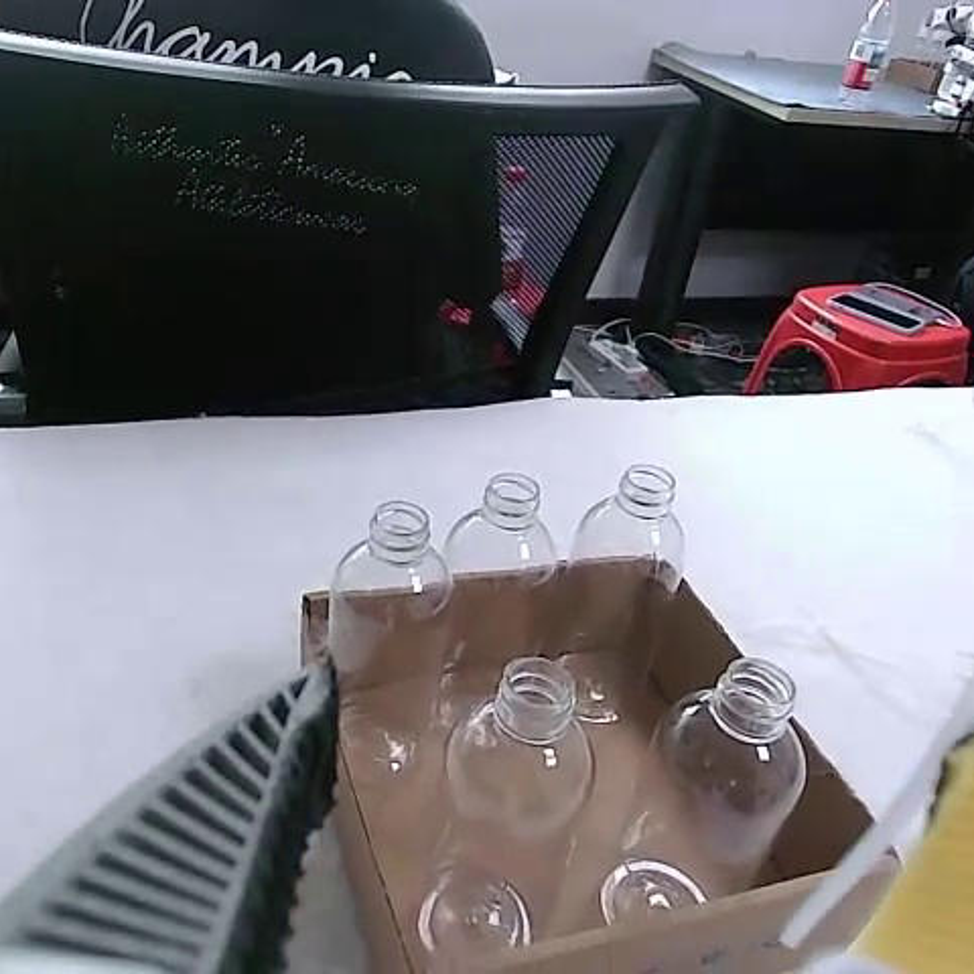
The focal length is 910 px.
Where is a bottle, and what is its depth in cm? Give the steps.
Location: (721, 780)
Opposite edges: (640, 774), (779, 827)
Apparent span = √((779 − 640)² + (827 − 774)²) = 149 px
Actual span ≈ 4.3 cm
Depth = focal length × actual span / apparent span = 910 × 4.3 / 149 = 26.3 cm
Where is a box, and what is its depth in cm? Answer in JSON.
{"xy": [725, 934], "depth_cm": 26.0}
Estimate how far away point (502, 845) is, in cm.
25.1
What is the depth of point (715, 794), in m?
0.252
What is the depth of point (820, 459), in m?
0.578
